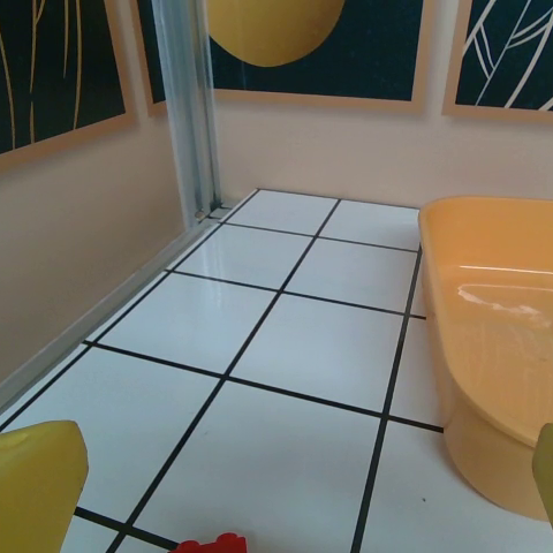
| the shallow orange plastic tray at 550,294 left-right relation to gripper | right |
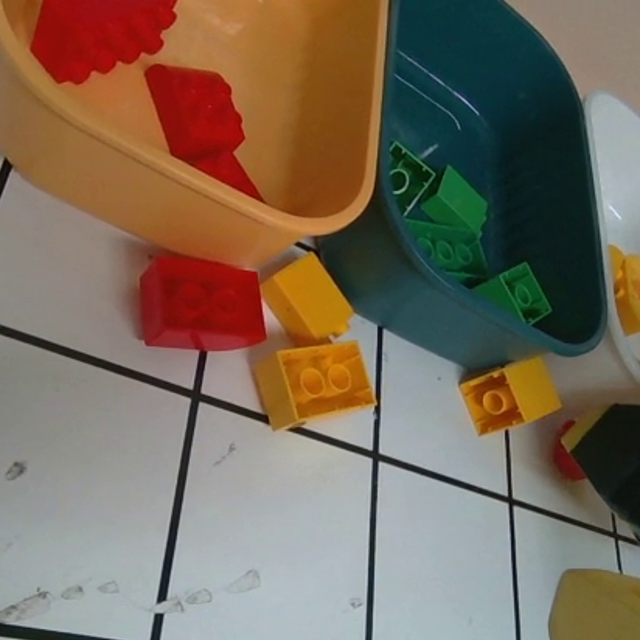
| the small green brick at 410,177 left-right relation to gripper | right |
